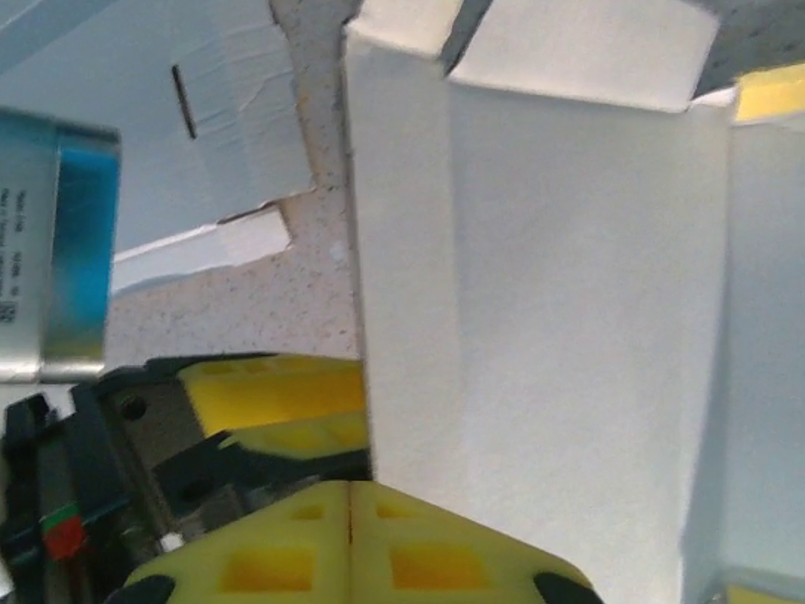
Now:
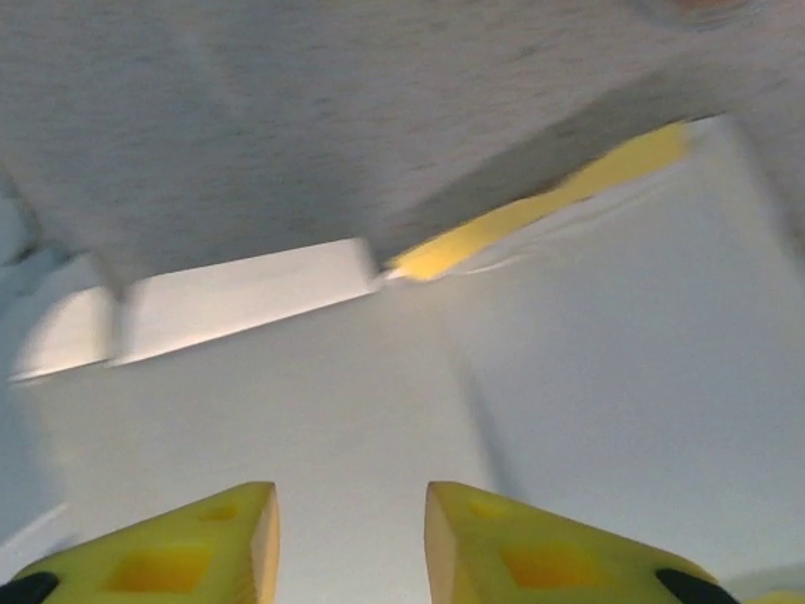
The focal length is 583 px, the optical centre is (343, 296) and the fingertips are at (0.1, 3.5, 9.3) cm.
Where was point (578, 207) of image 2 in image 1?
out of view
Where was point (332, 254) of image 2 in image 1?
[695, 30]
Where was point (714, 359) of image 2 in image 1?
out of view
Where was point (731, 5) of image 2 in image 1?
out of view
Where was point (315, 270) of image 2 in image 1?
[670, 44]
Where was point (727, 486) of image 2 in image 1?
out of view
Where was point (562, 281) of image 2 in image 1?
out of view
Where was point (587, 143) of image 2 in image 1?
out of view
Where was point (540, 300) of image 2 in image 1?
out of view
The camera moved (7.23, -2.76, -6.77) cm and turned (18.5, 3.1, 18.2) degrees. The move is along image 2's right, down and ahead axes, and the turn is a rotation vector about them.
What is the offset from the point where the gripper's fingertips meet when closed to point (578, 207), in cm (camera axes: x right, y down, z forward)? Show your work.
Same point in image 1: out of view, so can't triangulate
Depth by eye ≈ 26.8 cm
Right of the camera = (x - centre x) · depth / focal length = (578 - 343) · 26.8 / 583 = 10.8 cm
Down from the camera = (y - centre y) · depth / focal length = (207 - 296) · 26.8 / 583 = -4.1 cm
Offset = (right, down, depth) - fingertips = (10.8, -4.1, 26.8) - (0.1, 3.5, 9.3) = (10.7, -7.6, 17.5) cm
Between the fingers? no
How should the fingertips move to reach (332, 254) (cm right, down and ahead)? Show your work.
Same point in image 1: (695, 30)
Lens distortion: small
Without the rotation = (695, 30) rotated by (-18.5, -3.1, -18.2) degrees = (560, 159)
Disparity in x = 560 - 332 = 228 px
Pixels from centre = 560 - 343 = 217 px
Depth = (focal length · move right - pixels from centre · move ahead) / disparity = (583 · 7.23 - 217 · (-6.77)) / 228 = (4215.09 - (-1469.09)) / 228 = 5684.18 / 228 = 24.9 cm
Right of the camera = (x - centre x) · depth / focal length = (332 - 343) · 24.9 / 583 = -0.5 cm
Down from the camera = (y - centre y) · depth / focal length = (254 - 296) · 24.9 / 583 = -1.8 cm
Offset = (right, down, depth) - fingertips = (-0.5, -1.8, 24.9) - (0.1, 3.5, 9.3) = (-0.6, -5.3, 15.6) cm
Between the fingers? no
